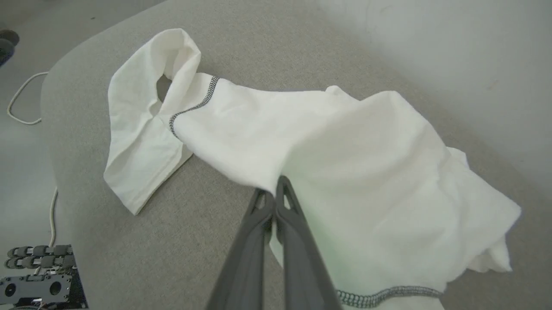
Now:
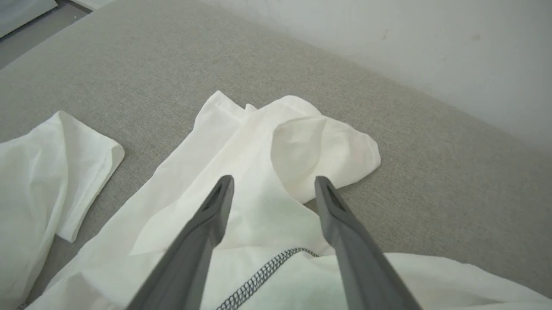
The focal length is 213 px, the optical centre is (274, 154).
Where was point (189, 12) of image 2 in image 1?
[285, 12]
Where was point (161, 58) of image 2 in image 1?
[247, 59]
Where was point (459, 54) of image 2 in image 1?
out of view
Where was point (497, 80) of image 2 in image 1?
out of view
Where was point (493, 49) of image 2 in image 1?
out of view
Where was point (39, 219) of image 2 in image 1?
[114, 186]
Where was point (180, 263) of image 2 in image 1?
on the gripper
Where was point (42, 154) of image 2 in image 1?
[129, 128]
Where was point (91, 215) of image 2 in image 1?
[154, 198]
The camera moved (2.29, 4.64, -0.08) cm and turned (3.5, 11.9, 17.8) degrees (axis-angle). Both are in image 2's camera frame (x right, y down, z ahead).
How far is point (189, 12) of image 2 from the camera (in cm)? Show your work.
Match in image 1: (285, 12)
Lens distortion: small
With the camera's turn undone = (285, 12) rotated by (-3.5, -11.9, -17.8) degrees = (200, 36)
Shift in y = 36 - 12 = 24 px
Pixels from centre = 36 - 154 = -118 px
Depth = (focal length × move down - pixels from centre × move ahead) / shift = (213 × 4.64 - (-118) × (-0.08)) / 24 = (988.32 - 9.44) / 24 = 978.88 / 24 = 40.8 cm
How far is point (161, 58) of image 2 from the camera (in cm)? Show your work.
Match in image 1: (247, 59)
Lens distortion: small
With the camera's turn undone = (247, 59) rotated by (-3.5, -11.9, -17.8) degrees = (175, 89)
Shift in y = 89 - 58 = 31 px
Pixels from centre = 89 - 154 = -65 px
Depth = (focal length × move down - pixels from centre × move ahead) / shift = (213 × 4.64 - (-65) × (-0.08)) / 31 = (988.32 - 5.2) / 31 = 983.12 / 31 = 31.7 cm
